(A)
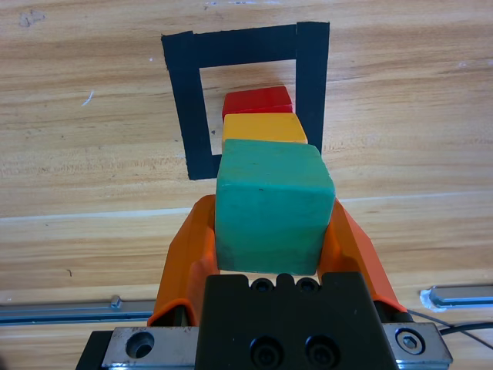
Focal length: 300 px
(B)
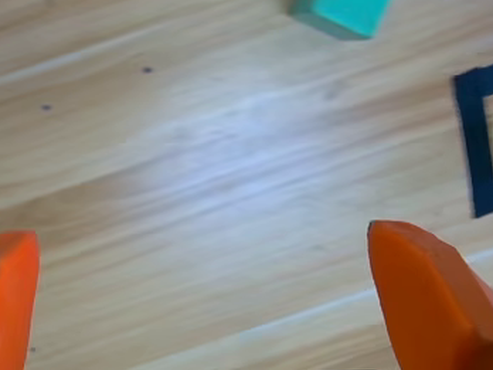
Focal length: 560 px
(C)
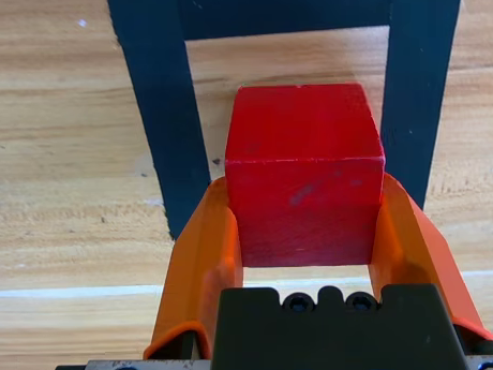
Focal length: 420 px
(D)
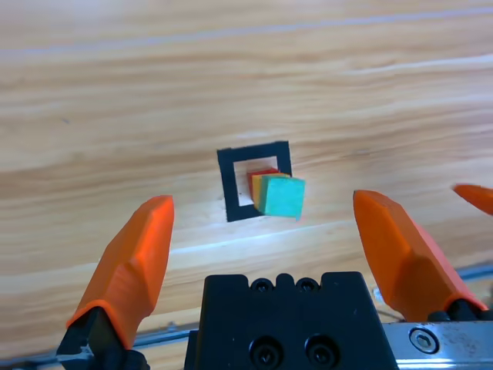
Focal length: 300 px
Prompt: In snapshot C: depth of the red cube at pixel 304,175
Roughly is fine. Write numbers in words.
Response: one hundred four millimetres

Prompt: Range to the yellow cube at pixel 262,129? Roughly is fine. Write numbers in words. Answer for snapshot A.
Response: one hundred forty-seven millimetres

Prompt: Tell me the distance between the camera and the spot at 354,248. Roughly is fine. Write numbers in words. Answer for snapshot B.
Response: four hundred three millimetres

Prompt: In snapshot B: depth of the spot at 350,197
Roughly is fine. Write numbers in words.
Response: three hundred ninety-four millimetres

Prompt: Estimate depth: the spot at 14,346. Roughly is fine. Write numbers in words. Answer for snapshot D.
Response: four hundred twelve millimetres

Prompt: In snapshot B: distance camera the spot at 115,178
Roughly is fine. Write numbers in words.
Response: three hundred fifty-five millimetres

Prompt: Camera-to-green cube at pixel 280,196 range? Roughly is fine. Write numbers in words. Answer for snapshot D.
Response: three hundred fourteen millimetres

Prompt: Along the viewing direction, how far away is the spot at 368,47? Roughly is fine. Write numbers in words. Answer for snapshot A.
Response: one hundred eighty-seven millimetres

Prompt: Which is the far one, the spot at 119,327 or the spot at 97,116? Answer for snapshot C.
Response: the spot at 119,327

